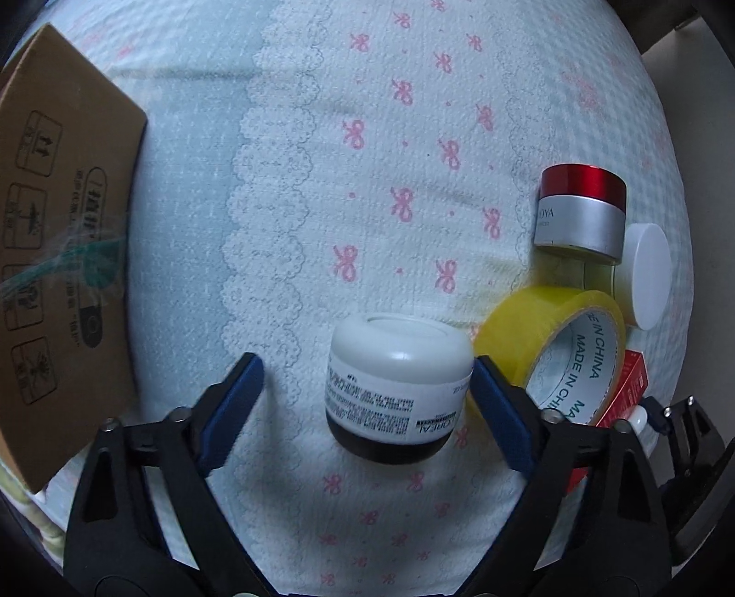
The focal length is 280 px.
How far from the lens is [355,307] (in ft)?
0.47

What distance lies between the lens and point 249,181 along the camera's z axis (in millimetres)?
129

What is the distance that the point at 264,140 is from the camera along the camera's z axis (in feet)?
0.42

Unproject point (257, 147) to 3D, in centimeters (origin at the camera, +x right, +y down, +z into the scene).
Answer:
(-5.8, -7.1, 12.7)

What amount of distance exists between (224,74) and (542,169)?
0.22 meters

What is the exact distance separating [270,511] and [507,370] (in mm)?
171

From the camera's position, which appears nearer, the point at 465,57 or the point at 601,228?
the point at 601,228

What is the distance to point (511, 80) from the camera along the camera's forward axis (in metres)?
0.15

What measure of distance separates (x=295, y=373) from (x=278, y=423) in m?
0.03

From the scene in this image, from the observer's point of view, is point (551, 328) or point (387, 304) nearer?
point (551, 328)

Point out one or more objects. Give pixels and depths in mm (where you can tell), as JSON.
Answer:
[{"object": "cardboard box", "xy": [60, 248]}, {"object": "white-lidded black cream jar", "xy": [398, 388], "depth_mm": 89}, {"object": "bedspread", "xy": [368, 138], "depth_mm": 137}]

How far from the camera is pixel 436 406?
0.09 m

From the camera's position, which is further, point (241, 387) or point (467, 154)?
point (467, 154)

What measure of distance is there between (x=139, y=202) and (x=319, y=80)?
12.4 centimetres

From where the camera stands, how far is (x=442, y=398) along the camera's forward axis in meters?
0.09

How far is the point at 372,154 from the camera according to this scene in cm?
13.9

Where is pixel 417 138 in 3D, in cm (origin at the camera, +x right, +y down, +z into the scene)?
(2.8, -8.1, 14.2)

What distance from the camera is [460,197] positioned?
148 mm
